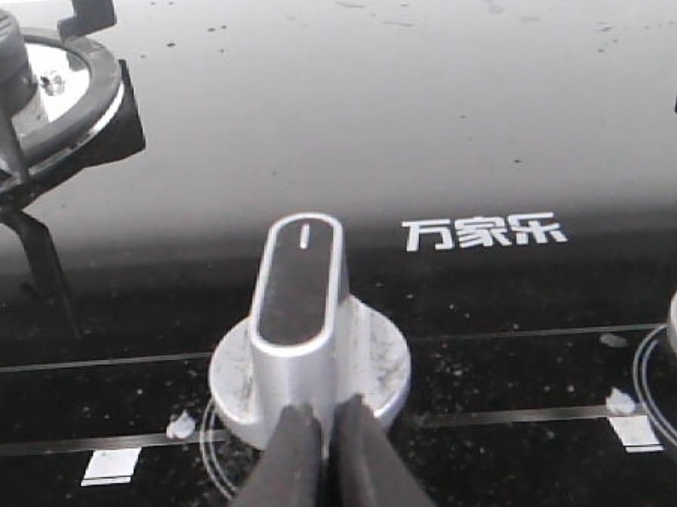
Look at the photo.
- What depth does the camera see the spot at (291,489) at? (in cm)
= 9
- What's the camera depth reading for the spot at (159,471)? (in cm)
= 16
- In terms of distance to the camera, which is greater: the spot at (335,282) or the spot at (487,302)?
= spot at (487,302)
- Depth-wise, the spot at (2,156) or the spot at (2,458): which comes first?
= spot at (2,458)
- Tell me how far into the scene the spot at (383,336) sits, measured from the camera. (in cm)
= 16
